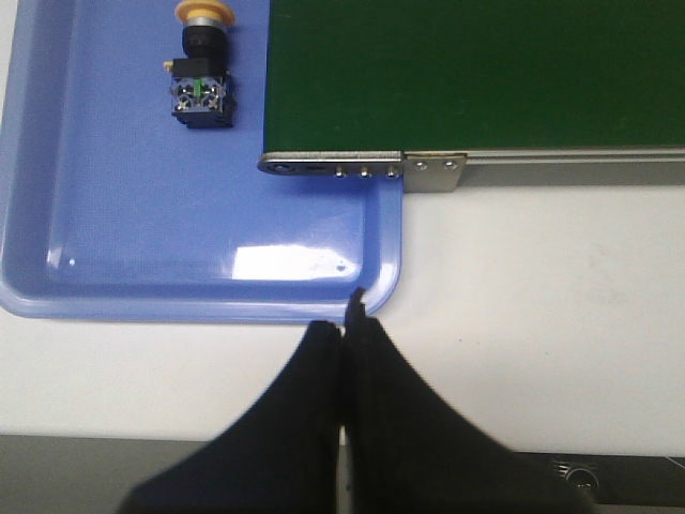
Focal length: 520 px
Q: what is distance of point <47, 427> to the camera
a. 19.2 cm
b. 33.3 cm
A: b.
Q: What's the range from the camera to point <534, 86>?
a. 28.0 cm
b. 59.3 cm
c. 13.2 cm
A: a.
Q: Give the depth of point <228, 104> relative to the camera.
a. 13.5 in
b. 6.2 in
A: a.
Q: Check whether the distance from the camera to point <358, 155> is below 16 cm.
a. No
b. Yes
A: a.
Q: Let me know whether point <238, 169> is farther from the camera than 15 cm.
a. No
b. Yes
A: b.
